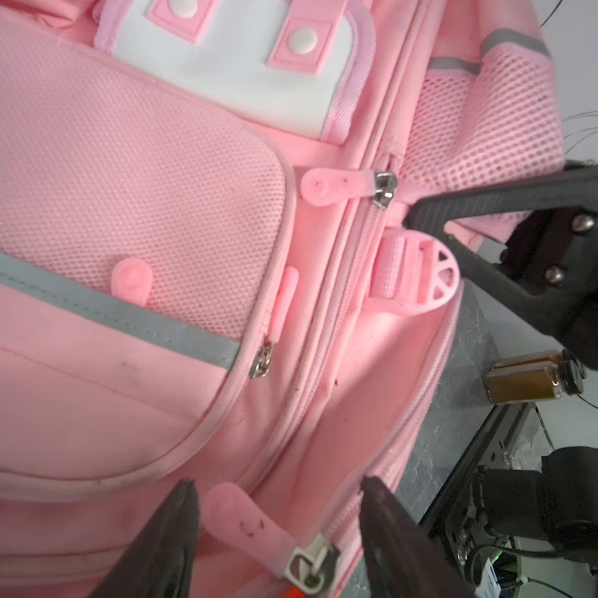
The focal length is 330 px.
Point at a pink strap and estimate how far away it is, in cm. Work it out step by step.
Pixel: (302, 46)
Edges: (284, 24), (332, 42)
Size in the image = √((332 − 284)² + (42 − 24)²) = 51 px
True size ≈ 2.4 cm
Distance from the camera = focal length × true size ÷ size in the image = 330 × 2.4 ÷ 51 = 15.5 cm
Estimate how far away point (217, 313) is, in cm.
12.4
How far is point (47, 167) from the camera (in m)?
0.12
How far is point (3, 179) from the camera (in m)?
0.12
